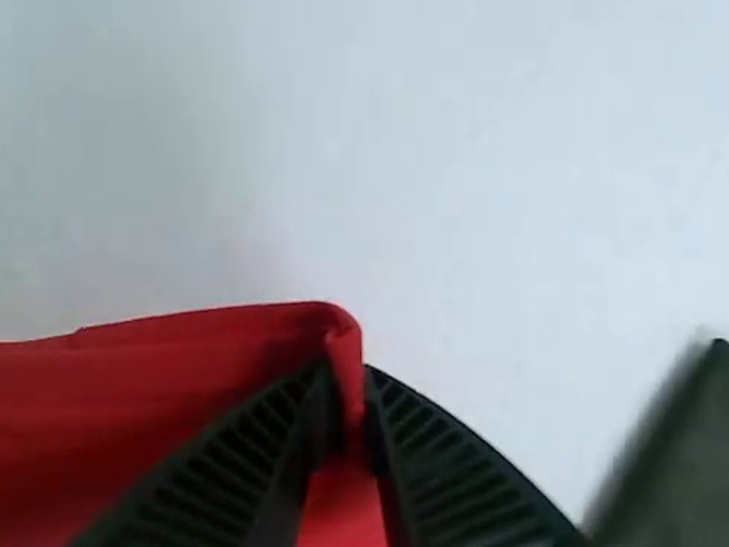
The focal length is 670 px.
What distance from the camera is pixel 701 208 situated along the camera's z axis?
25.7 centimetres

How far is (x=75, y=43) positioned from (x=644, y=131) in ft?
0.703

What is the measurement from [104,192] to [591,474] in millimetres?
203

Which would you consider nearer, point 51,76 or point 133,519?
point 133,519

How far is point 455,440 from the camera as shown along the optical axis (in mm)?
110

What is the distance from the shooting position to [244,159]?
247mm

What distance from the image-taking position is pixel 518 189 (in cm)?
25.2

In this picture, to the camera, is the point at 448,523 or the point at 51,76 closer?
the point at 448,523

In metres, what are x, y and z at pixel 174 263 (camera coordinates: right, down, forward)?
(-0.067, -0.003, 0.241)

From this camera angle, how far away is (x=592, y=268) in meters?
0.251

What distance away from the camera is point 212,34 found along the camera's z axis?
25.1 centimetres

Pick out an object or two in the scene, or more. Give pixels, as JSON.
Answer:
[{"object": "red shirt", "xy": [72, 419]}]

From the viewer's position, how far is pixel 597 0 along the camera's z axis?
0.863ft

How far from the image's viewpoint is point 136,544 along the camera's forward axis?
85 millimetres

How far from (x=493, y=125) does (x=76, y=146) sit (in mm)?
152

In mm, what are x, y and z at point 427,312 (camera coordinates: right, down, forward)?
(23, 15, 246)

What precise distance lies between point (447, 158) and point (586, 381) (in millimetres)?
98
